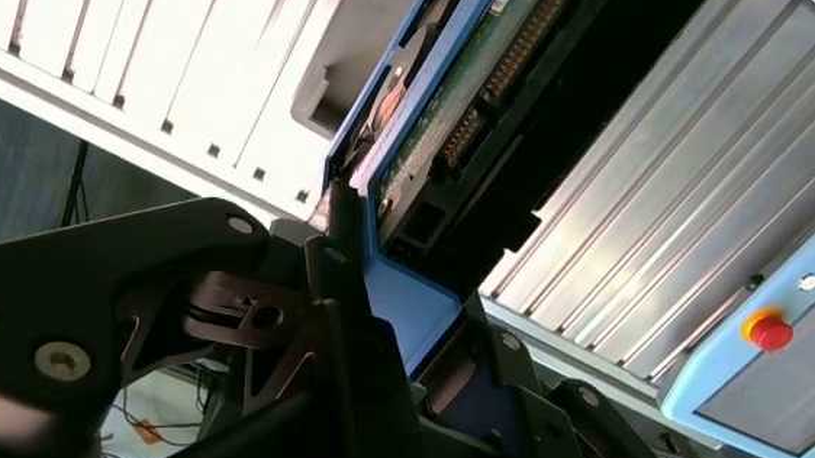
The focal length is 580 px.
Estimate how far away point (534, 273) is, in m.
0.518
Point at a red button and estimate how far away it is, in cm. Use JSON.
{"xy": [769, 334], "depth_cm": 47.7}
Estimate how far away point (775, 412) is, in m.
0.565
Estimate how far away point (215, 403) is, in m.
1.278
